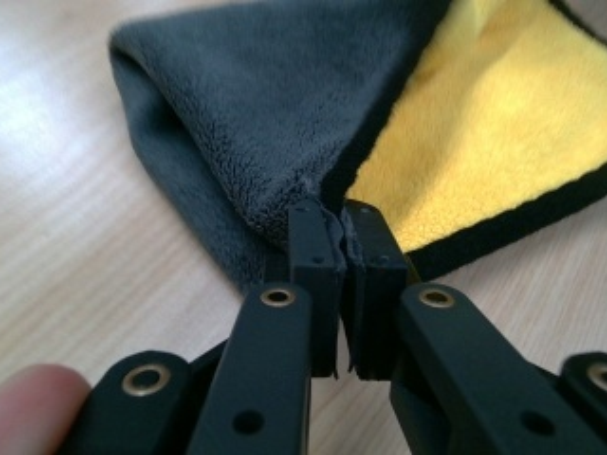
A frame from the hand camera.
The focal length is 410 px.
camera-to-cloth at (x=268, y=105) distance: 15.9 cm
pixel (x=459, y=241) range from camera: 12.6 cm
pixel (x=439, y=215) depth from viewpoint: 13.4 cm
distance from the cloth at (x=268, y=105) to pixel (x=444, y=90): 7.7 cm
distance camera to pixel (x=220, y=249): 12.5 cm
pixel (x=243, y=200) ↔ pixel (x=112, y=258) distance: 5.0 cm
